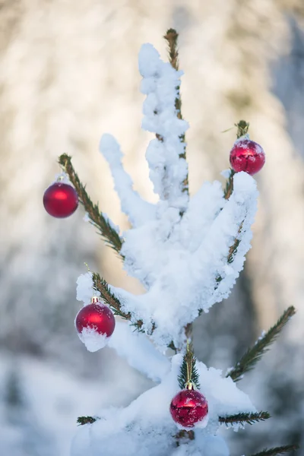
The pine branch at <174, 64> is less than 1900 mm from camera, true?
(A) Yes (B) No
A
What is the direct line distance between the shiny red bauble at <188, 407> and the frosted red ornament at <96, 319>?
(A) 190 mm (B) 371 mm
A
In this photo, does the shiny red bauble at <188, 407> lie less than 2000 mm from the point the shot was taken from?
(A) Yes (B) No
A
How far do you reckon the spot at <155, 59> is from the snow-covered pine branch at <164, 127>?
(A) 206 mm (B) 380 mm (C) 112 mm
C
